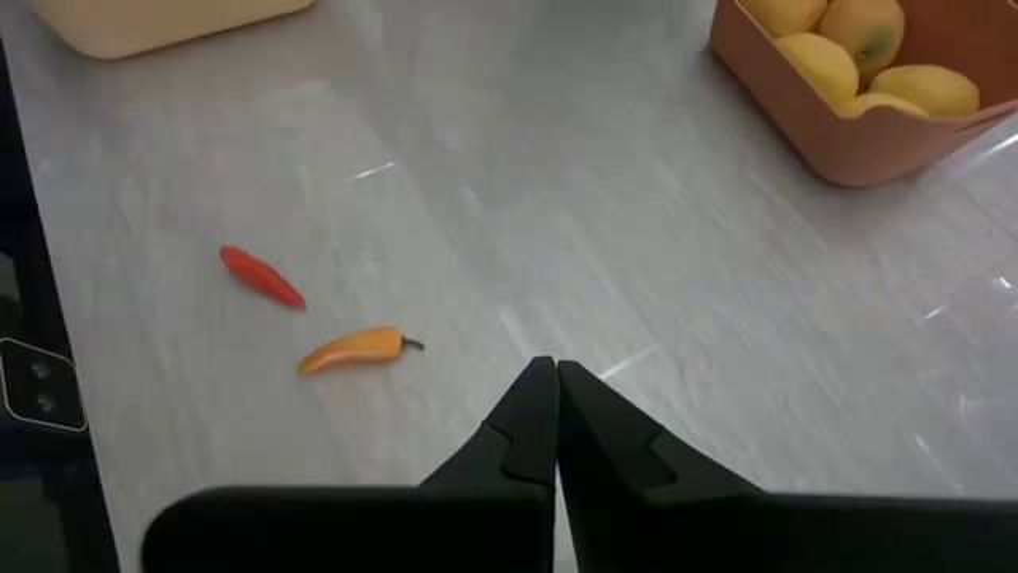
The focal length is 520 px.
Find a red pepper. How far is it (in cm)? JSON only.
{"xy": [248, 269], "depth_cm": 28.5}
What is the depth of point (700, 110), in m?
0.384
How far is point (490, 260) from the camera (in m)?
0.312
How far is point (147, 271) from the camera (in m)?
0.292
